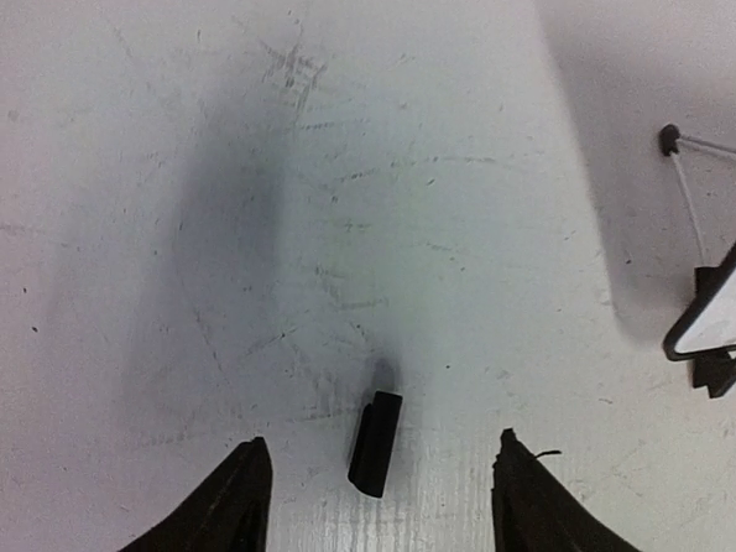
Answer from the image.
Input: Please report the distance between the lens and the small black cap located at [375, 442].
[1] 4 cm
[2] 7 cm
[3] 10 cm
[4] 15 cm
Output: 4
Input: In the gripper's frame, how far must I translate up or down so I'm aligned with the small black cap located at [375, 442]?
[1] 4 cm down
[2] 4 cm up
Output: 1
